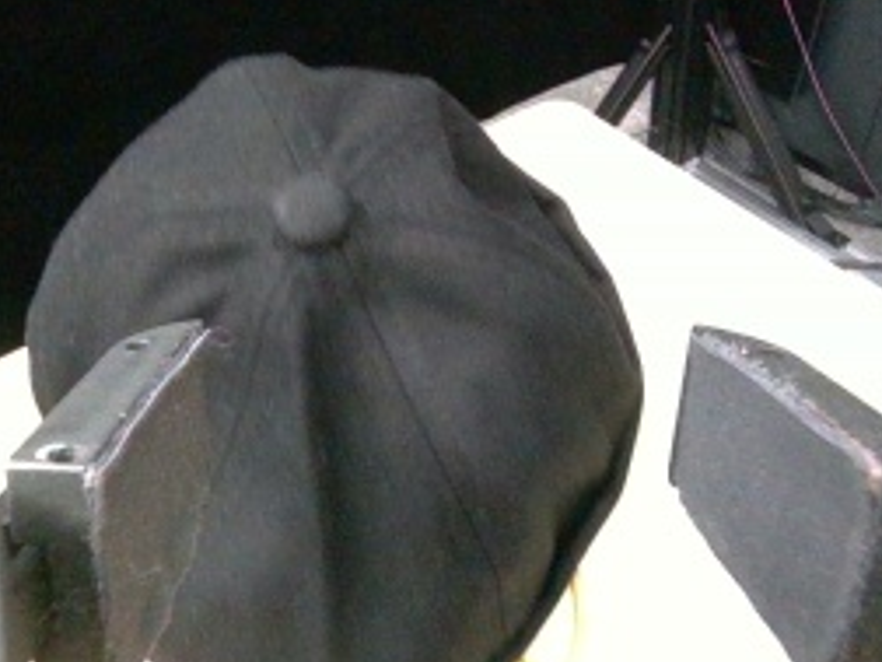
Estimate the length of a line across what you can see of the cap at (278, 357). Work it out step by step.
Physical size: about 15.9 cm
Endpoints: (96, 186), (548, 611)
Size in the image = sqrt((548 - 96)^2 + (611 - 186)^2) = 620 px
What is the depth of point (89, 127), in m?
1.08
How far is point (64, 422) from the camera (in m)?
0.07
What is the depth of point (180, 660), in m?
0.18
